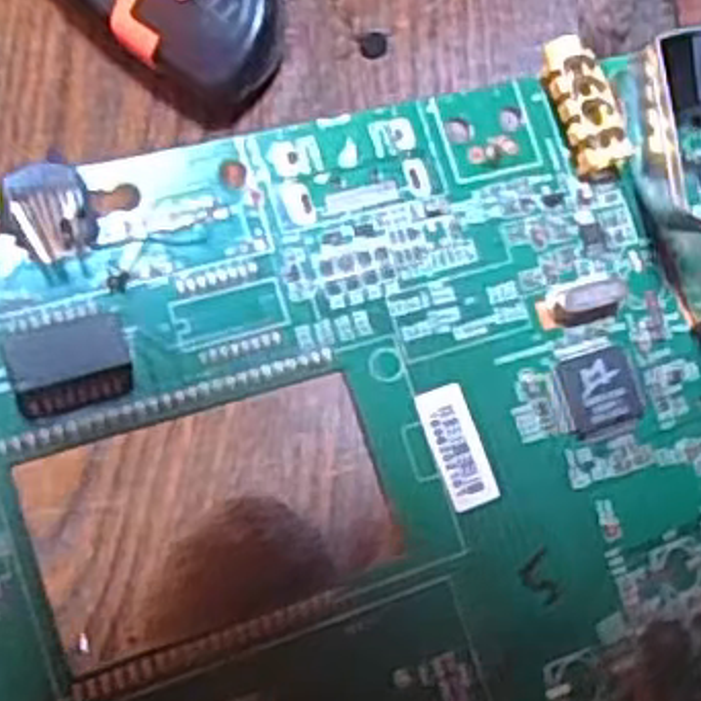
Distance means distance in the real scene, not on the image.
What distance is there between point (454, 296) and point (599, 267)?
0.021 metres

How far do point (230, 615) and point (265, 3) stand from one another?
180 millimetres

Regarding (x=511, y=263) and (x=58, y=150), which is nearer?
(x=511, y=263)

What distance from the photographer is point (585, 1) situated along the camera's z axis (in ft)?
0.697

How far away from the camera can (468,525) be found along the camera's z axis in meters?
0.143

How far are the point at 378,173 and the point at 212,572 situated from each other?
0.174 feet

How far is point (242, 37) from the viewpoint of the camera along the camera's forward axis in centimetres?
27.5

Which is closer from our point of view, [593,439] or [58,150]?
[593,439]

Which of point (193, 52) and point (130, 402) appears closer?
point (130, 402)

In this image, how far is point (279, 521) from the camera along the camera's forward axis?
0.465 ft

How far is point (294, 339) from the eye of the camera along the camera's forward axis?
143mm

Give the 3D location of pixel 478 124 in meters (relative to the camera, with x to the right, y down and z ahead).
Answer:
(0.017, -0.030, 0.155)

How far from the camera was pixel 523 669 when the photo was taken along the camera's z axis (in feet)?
0.464

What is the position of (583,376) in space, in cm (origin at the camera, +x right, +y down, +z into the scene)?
(3.0, 0.3, 14.9)

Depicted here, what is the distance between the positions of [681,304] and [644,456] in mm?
22

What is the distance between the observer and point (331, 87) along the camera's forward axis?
0.287 m

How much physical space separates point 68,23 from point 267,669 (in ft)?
0.681

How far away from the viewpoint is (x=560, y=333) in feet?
0.495

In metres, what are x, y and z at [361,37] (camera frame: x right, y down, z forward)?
(0.003, -0.076, 0.289)

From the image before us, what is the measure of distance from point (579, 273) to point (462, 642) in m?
0.050

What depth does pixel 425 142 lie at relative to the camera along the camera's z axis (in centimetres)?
15.2
